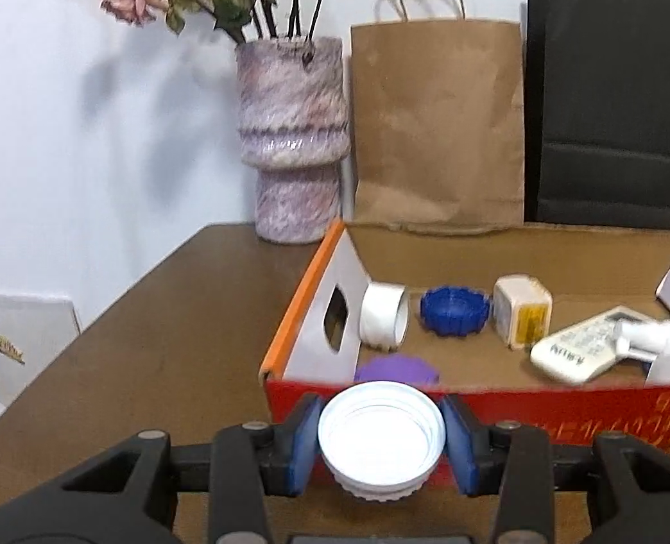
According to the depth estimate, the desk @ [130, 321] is 16 inches from the camera.
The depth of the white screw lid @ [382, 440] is 5 inches.
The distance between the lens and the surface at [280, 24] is 22 inches.
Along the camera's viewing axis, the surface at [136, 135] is 26 inches out.
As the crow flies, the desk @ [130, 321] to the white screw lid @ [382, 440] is 13 inches.
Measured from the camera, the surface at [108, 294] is 31 inches away.
